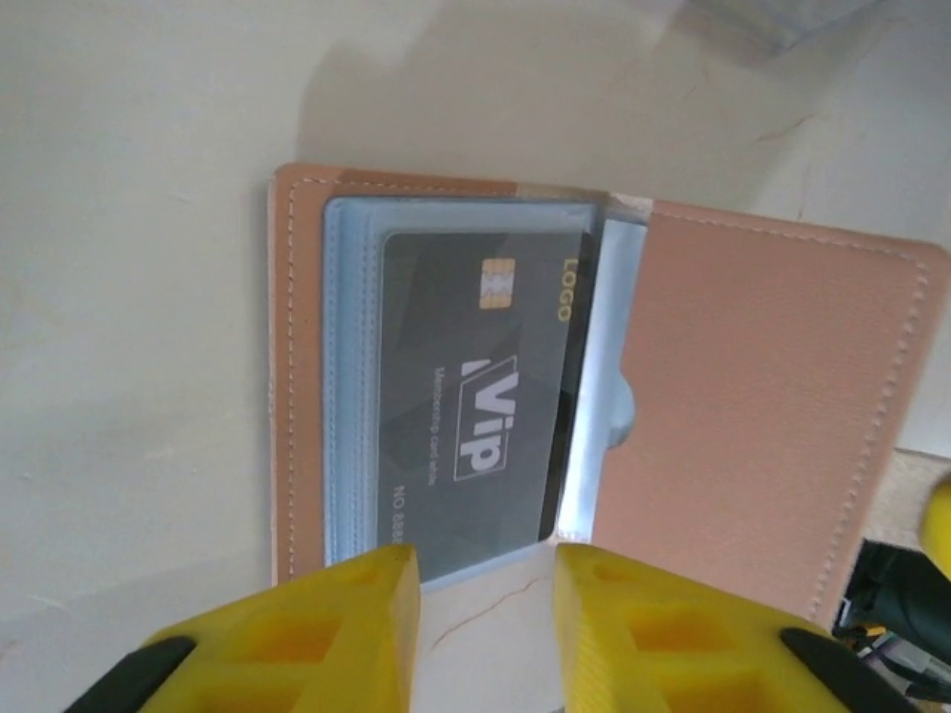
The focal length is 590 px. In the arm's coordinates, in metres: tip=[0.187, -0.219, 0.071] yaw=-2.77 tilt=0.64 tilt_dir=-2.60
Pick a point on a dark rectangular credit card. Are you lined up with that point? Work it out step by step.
Dark rectangular credit card: at (476, 401)
Where the gripper would land if lowered vertically: (371, 469)
Gap right in the image ≈ 0.026 m
Gap up in the image ≈ 0.009 m
Image right, in the arm's axes = (cos(yaw), sin(yaw)) = (cos(-2.77), sin(-2.77)) = (-0.932, -0.363)
Image up, in the arm's axes = (-sin(yaw), cos(yaw)) = (0.363, -0.932)
Move = gap right · image right + gap up · image up = 0.026 · (-0.932, -0.363) + 0.009 · (0.363, -0.932) = (-0.021, -0.018) m
Goal = tip + move = (0.187, -0.219) + (-0.021, -0.018) = (0.166, -0.237) m
Length of the move = √((-0.021)² + (-0.018)²) = 0.028 m
Lined up (within 0.02 m)? 0.028 ≥ 0.02, so no
